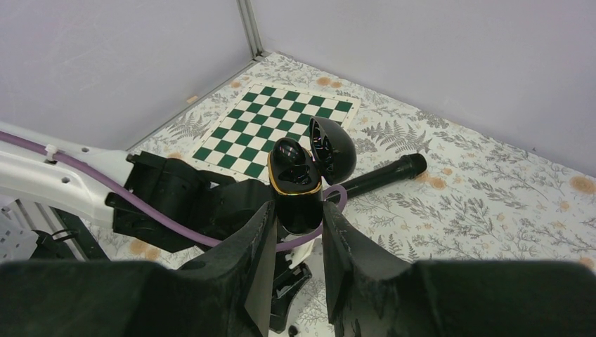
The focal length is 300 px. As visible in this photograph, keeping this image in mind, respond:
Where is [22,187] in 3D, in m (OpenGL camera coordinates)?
(-0.239, -0.014, -0.258)

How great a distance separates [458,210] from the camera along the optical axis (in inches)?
22.05

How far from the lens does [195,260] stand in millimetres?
78

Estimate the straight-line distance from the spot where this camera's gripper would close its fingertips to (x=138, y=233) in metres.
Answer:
0.21

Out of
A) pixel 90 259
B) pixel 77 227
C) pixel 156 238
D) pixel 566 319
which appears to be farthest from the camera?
pixel 77 227

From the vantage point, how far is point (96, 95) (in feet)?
2.41

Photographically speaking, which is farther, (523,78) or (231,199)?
(523,78)

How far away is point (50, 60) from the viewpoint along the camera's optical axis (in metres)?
0.64

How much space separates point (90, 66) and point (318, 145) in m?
0.78

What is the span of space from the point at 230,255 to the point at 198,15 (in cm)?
91.1

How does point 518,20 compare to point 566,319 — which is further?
point 518,20

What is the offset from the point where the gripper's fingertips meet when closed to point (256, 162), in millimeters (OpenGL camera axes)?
(-99, 40, -543)

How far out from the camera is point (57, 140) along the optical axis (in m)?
0.27

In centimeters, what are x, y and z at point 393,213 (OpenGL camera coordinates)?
(17.5, -7.9, -57.2)

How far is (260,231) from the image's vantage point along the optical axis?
0.337 ft

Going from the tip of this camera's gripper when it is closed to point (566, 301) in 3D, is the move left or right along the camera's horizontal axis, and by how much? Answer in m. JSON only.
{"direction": "right", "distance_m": 0.028}

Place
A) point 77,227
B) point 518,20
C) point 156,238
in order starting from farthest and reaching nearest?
point 77,227 → point 518,20 → point 156,238

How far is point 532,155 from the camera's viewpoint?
24.19 inches

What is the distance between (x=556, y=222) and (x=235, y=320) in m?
0.65

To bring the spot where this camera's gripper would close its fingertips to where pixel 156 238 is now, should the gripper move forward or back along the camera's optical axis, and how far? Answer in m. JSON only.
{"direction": "forward", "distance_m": 0.139}

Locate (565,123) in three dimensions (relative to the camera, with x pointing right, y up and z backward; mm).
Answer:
(483, 89, -549)

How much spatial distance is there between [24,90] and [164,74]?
30.7 cm

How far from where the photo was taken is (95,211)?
269 millimetres

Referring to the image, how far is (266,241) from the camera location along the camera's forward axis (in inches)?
3.96

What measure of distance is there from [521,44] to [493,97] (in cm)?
11.7

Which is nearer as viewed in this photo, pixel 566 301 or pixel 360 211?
pixel 566 301

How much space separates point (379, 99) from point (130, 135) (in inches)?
27.17
